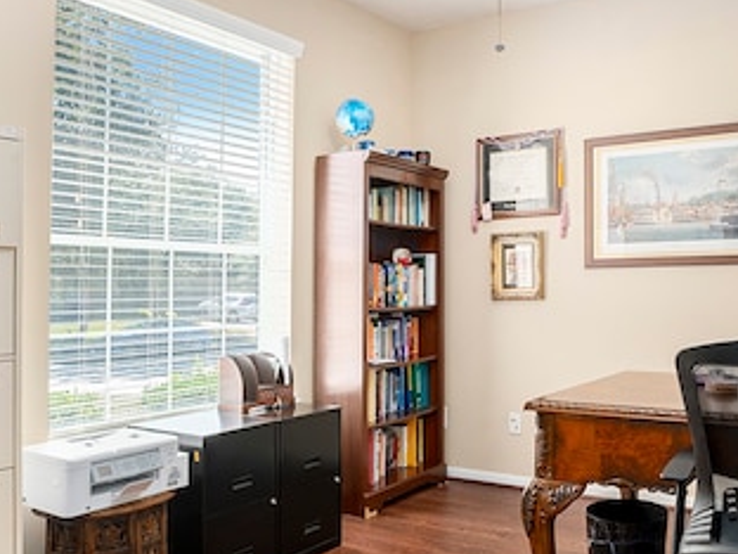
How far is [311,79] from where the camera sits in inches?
158

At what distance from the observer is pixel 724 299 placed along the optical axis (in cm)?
338

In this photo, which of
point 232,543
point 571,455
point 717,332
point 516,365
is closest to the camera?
point 571,455

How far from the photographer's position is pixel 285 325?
12.6 ft

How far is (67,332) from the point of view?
3044mm

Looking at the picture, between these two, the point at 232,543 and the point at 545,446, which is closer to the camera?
the point at 545,446

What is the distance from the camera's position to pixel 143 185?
3.31m

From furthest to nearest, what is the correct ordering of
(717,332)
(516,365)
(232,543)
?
1. (516,365)
2. (717,332)
3. (232,543)

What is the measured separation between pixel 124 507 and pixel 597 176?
109 inches

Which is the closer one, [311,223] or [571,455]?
[571,455]

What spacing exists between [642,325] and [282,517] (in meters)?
2.05

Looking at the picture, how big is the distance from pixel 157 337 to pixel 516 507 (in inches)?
77.3

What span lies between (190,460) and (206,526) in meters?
0.25

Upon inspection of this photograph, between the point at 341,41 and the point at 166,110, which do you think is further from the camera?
the point at 341,41

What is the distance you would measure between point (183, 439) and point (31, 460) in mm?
477

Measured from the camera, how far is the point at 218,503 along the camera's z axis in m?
2.83

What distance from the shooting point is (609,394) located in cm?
217

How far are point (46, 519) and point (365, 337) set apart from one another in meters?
1.59

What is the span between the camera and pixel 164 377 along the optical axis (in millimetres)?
3379

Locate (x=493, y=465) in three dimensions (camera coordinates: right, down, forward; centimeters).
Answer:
(76, 114, 421)

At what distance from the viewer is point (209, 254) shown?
357 cm

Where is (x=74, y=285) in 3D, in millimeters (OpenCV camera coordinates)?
(-1100, 37, 3067)

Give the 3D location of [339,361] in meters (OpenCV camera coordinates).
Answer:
(-0.13, 0.45, 3.85)
